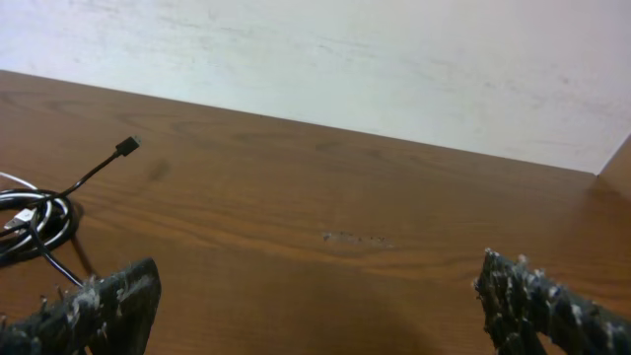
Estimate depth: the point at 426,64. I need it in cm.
approx. 52 centimetres
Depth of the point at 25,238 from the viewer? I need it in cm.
approx. 27 centimetres
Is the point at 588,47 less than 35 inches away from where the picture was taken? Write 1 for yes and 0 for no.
1
